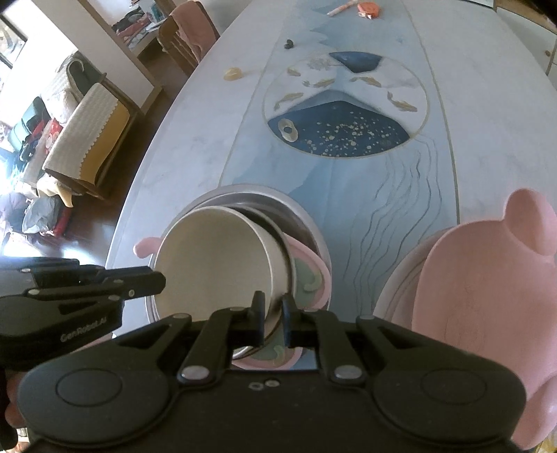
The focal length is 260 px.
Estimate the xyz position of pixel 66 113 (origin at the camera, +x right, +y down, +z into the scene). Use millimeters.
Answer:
(-1519, -912, 1277)

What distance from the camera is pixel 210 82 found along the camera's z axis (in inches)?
17.17

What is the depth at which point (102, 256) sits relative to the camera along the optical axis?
1472mm

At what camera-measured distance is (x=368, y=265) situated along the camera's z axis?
0.795 feet

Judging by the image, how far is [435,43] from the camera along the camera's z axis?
309 mm

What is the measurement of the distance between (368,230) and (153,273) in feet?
0.67

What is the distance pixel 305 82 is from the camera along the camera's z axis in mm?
355

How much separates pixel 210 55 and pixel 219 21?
843 mm

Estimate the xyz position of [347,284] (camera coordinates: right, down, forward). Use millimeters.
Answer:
(72, 46, 243)

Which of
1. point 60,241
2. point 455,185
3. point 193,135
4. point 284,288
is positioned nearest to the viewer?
point 284,288

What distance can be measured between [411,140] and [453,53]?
268mm

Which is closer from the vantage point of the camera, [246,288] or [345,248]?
[246,288]

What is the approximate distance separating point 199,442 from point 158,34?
114.0cm

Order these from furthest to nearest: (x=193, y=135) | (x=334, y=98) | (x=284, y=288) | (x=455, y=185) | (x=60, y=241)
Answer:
(x=60, y=241)
(x=193, y=135)
(x=334, y=98)
(x=455, y=185)
(x=284, y=288)

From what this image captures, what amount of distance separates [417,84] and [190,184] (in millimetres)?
369

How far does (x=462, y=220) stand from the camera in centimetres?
22.1

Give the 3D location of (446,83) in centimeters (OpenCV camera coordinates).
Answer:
(26.4, -23.5, 27.7)

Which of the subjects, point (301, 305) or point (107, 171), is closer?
point (301, 305)

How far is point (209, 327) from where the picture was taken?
0.08 metres

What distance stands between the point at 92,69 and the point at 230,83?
5.852 feet

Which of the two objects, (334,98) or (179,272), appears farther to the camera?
(334,98)

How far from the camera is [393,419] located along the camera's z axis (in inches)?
1.50

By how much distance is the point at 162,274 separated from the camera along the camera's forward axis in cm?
18.5
